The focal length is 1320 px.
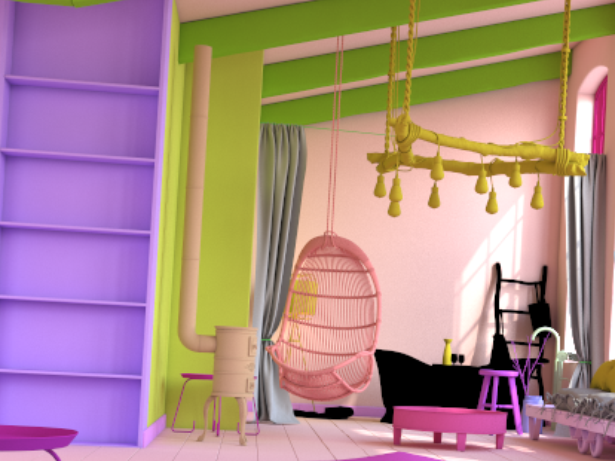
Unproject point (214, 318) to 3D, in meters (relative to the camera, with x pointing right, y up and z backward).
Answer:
(-0.75, -0.73, -10.87)

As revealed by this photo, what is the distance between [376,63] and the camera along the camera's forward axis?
12.2m

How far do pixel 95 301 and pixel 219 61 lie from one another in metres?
3.08

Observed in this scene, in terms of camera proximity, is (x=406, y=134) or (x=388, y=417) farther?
(x=388, y=417)

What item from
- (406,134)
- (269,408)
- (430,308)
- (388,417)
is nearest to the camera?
(406,134)

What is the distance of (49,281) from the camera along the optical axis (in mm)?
8890

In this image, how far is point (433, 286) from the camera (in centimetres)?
1425

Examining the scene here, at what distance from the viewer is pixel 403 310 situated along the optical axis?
1421 cm

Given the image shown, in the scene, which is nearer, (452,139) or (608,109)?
(452,139)

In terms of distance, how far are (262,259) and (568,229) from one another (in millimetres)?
2923

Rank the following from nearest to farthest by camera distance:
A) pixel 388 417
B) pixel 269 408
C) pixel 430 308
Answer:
1. pixel 269 408
2. pixel 388 417
3. pixel 430 308

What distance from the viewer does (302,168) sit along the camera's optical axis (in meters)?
12.4

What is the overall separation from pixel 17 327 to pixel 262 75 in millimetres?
3302

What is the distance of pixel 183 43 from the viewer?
1007cm

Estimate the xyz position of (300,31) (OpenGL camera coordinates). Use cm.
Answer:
(-4, 149, -1012)

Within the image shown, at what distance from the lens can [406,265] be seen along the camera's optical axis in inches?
561

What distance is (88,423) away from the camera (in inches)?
347

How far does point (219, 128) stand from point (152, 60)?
6.57 feet

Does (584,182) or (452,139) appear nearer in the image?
(452,139)

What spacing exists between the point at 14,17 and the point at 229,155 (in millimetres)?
2486

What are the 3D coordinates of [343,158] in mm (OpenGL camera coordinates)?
(400, 773, -14326)

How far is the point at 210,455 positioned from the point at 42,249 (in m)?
1.83

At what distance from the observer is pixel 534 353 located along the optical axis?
46.7 ft
